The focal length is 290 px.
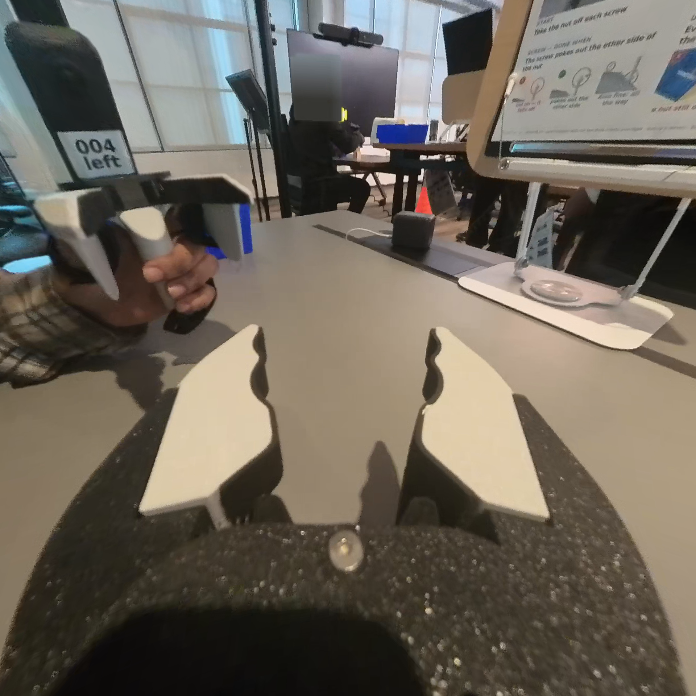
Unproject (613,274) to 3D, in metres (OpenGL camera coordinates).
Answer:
(0.784, 0.218, -0.863)

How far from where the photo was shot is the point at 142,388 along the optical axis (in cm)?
26.8

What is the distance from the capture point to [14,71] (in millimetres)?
2815

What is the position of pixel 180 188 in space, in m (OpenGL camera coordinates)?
(-0.115, 0.109, -0.200)

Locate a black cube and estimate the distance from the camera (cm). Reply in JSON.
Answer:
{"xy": [413, 233], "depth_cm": 57.1}

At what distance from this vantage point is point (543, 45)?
1.028 feet

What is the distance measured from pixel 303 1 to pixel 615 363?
249.07 inches

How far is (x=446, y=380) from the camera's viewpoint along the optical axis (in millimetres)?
93

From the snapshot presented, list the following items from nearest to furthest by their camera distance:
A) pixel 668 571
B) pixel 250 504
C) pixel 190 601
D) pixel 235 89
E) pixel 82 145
pixel 190 601 → pixel 250 504 → pixel 668 571 → pixel 82 145 → pixel 235 89

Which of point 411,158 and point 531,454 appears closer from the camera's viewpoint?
point 531,454

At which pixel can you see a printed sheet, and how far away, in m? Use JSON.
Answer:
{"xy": [587, 75], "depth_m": 0.292}

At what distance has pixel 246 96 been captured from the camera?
5.464 feet

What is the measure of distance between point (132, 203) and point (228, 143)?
555.6 centimetres

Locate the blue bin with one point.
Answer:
(247, 233)

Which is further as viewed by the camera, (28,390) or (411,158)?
(411,158)

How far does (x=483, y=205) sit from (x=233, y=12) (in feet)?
14.729

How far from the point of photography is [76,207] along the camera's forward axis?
0.134m

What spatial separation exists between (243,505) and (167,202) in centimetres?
23.4

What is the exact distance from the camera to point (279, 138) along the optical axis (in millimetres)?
1199

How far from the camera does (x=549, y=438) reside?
7.5 centimetres
